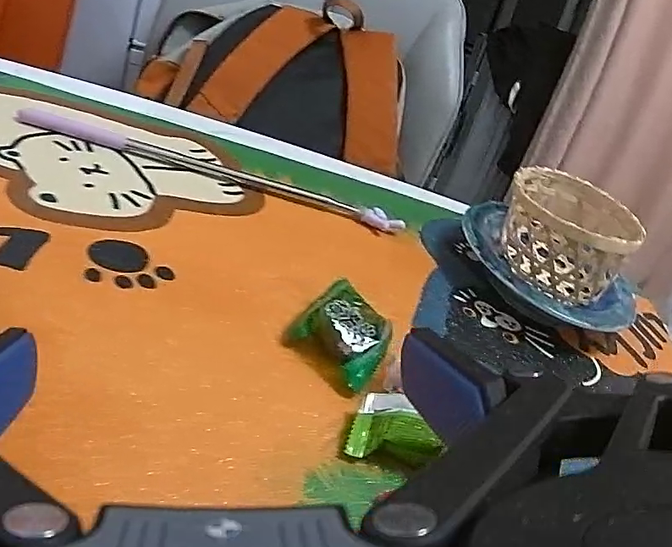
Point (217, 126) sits 54.3 cm from the camera.
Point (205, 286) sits 36.1 cm from the camera.
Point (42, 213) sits 35.7 cm from the camera.
